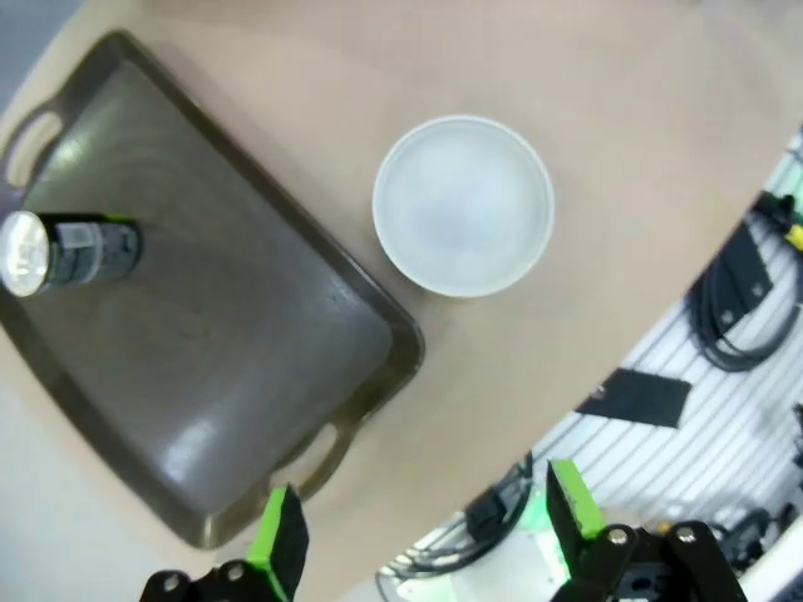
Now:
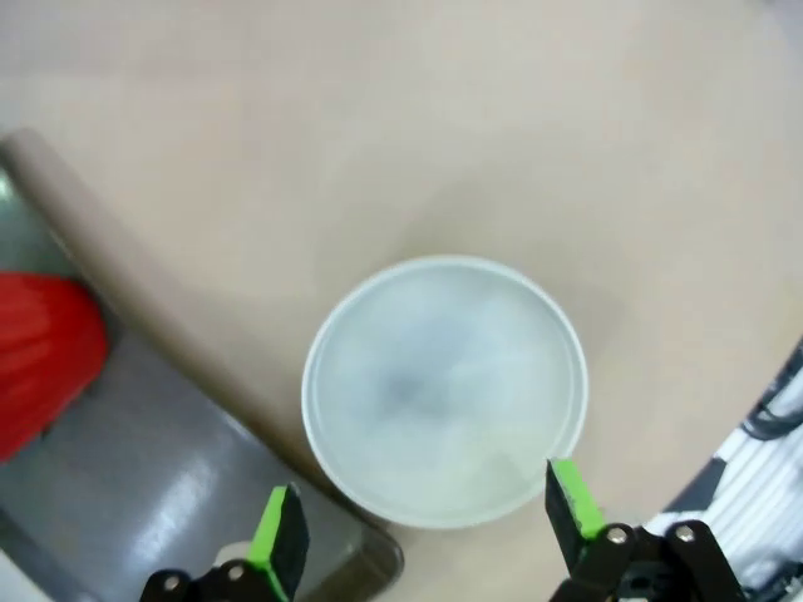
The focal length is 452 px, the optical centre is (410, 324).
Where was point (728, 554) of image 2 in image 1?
[700, 490]
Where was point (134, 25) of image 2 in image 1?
out of view
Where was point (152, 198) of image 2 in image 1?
[266, 86]
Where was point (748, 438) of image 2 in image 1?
[711, 366]
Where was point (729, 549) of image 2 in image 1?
[699, 486]
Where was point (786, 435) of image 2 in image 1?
[748, 371]
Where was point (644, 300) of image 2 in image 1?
[597, 182]
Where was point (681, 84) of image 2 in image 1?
[623, 47]
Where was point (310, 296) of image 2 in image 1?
[371, 155]
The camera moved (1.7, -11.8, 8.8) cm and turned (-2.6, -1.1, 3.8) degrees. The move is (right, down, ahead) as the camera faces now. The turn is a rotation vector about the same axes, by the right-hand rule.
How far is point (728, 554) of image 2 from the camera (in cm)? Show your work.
Match in image 1: (700, 490)
Lens distortion: too large to triangulate
Estimated depth ≈ 43.2 cm
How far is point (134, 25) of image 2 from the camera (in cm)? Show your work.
Match in image 1: out of view, so can't triangulate
Estimated depth ≈ 16.8 cm
